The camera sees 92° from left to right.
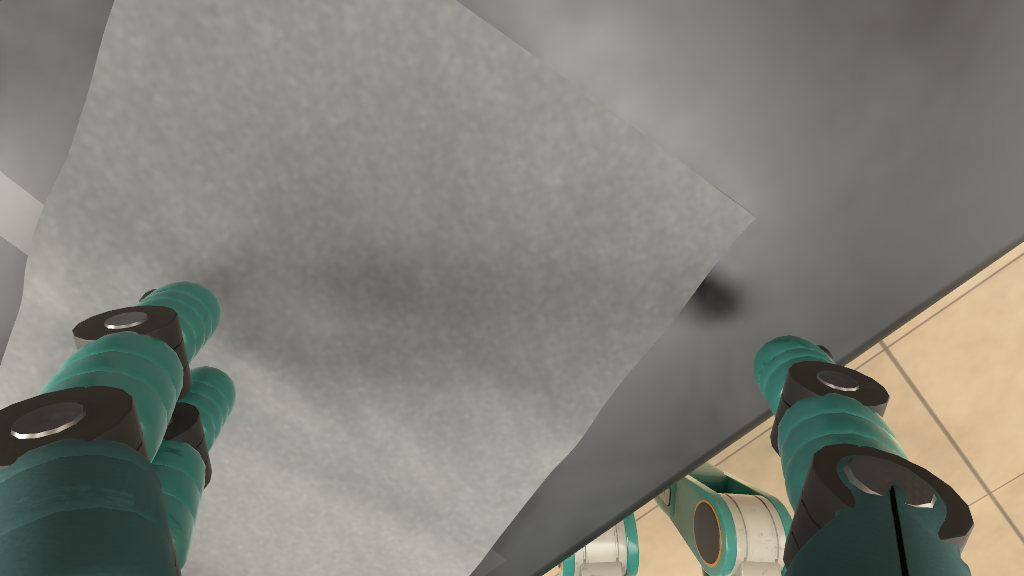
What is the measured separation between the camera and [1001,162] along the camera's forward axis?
14.0cm

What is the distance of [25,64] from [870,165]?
22.0 centimetres

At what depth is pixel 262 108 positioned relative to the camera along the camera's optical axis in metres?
0.124

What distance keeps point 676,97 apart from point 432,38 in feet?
0.209

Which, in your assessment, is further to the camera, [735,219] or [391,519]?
[391,519]

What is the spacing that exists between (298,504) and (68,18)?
5.89 inches

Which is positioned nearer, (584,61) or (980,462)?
(584,61)

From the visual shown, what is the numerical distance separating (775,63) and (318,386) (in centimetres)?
15.6

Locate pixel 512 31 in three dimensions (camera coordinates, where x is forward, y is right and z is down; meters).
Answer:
(0.123, 0.000, -0.064)

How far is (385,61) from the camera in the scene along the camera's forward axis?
0.120m

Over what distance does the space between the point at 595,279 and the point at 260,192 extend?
9.4cm

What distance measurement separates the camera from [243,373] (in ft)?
0.487

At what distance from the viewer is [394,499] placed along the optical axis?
16.9 centimetres

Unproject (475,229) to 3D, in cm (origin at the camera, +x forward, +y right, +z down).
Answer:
(13.7, -1.0, -1.6)

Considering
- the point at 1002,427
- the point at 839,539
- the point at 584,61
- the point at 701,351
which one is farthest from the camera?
the point at 1002,427

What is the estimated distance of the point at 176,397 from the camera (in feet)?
0.294

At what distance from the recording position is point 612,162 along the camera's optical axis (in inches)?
5.14

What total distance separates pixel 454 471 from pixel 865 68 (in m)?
0.166

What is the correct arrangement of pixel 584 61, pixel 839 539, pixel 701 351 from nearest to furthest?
pixel 839 539 < pixel 584 61 < pixel 701 351

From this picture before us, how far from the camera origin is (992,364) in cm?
108.9

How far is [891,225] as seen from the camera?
145 millimetres

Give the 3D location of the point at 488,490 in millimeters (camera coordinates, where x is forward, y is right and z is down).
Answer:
(168, -8, 68)
